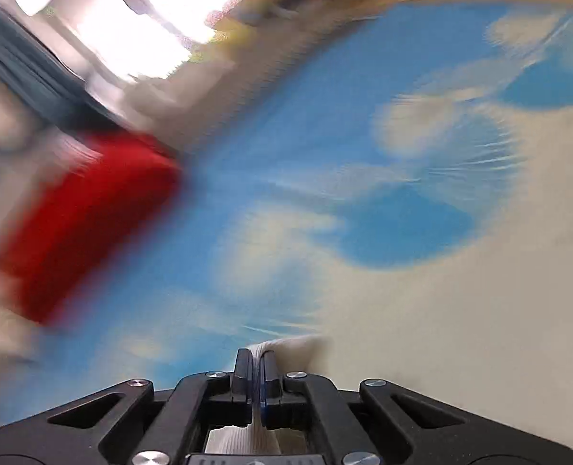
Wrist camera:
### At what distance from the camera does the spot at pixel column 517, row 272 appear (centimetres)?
25.8 centimetres.

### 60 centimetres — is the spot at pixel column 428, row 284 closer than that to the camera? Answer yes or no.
Yes.

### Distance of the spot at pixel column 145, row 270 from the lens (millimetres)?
725 millimetres.

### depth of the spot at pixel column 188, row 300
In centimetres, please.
54.3 centimetres.

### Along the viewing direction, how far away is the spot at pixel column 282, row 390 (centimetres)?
9.8 centimetres.

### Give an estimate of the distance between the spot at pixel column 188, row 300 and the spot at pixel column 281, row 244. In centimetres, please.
18.1 centimetres.

